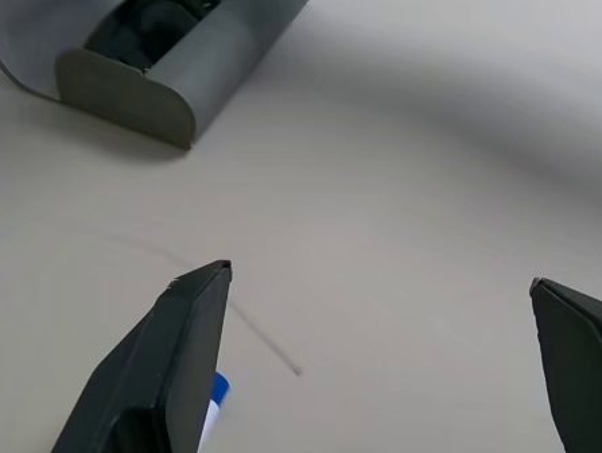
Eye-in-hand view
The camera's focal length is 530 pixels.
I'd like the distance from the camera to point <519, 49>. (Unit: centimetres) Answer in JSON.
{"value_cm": 35.5}
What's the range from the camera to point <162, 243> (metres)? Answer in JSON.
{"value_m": 0.194}
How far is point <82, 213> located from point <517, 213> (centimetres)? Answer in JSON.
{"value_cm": 18.6}
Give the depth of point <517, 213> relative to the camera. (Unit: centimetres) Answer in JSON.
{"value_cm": 24.2}
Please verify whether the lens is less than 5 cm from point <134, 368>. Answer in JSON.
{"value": false}
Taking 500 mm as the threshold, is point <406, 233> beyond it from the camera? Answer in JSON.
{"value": false}
